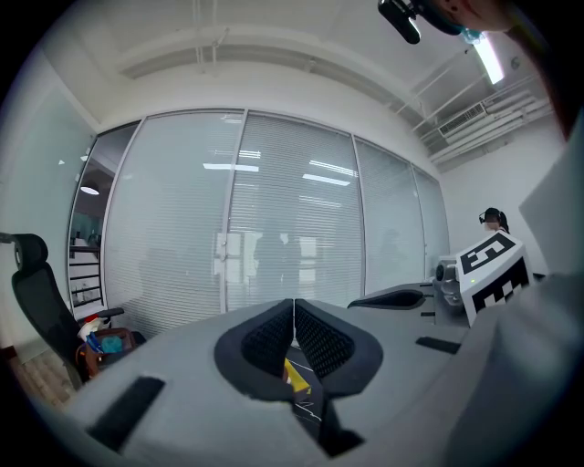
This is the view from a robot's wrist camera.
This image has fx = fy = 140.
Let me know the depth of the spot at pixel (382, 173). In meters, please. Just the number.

1.285

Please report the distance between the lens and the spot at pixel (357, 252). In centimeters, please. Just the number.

107.3

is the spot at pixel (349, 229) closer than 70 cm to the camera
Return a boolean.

False

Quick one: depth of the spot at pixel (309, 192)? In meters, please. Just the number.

1.026

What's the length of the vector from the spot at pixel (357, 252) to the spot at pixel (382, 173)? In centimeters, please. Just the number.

95.0

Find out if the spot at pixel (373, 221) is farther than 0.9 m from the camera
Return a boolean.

True

